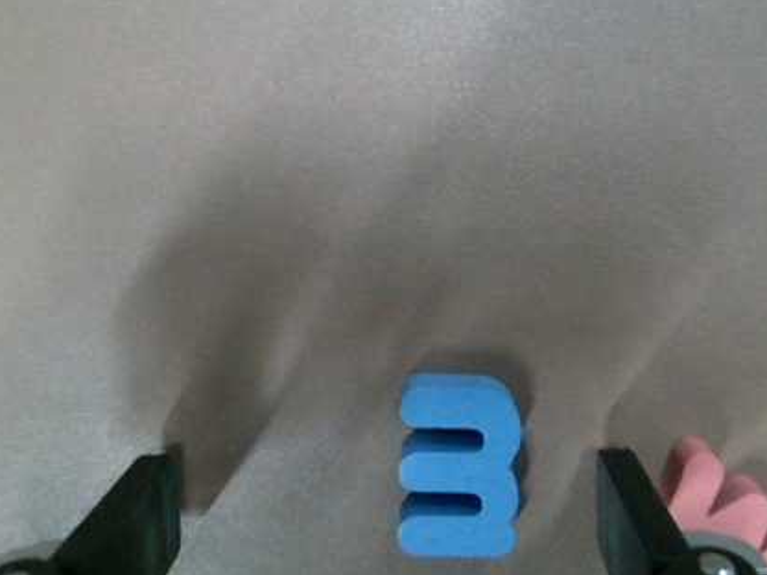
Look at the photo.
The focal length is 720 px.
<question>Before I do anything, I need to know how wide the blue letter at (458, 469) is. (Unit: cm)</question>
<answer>about 2.3 centimeters</answer>
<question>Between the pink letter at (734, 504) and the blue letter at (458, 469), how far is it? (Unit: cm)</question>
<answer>about 5.6 centimeters</answer>
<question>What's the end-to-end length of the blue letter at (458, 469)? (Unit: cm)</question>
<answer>about 3.8 centimeters</answer>
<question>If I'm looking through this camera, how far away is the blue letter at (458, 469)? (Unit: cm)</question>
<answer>about 14.3 centimeters</answer>
